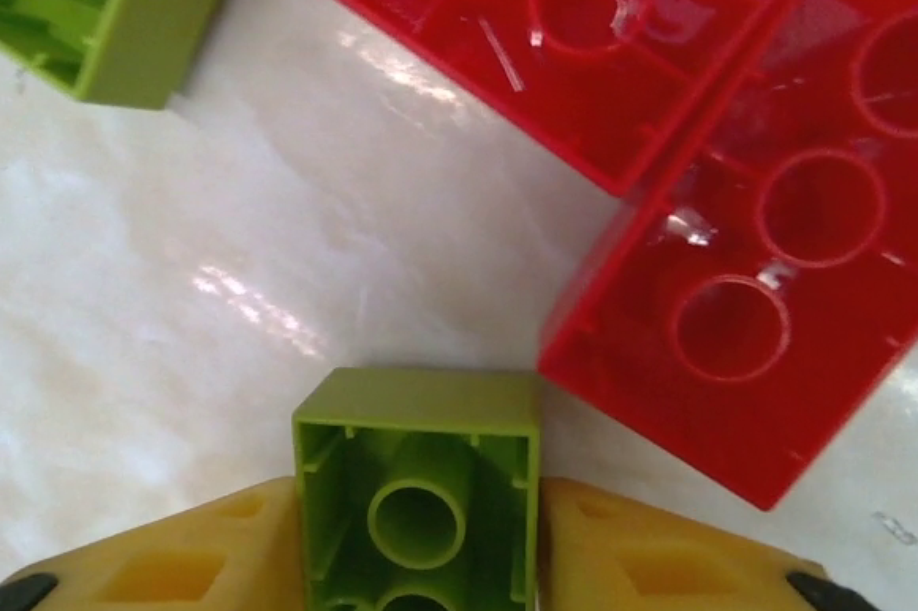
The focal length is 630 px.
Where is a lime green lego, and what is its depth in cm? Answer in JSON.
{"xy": [415, 461], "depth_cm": 8.4}
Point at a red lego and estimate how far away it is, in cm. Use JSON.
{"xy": [592, 10], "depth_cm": 6.7}
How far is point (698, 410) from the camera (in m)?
0.074
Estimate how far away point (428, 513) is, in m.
0.089
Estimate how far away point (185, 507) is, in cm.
11.7
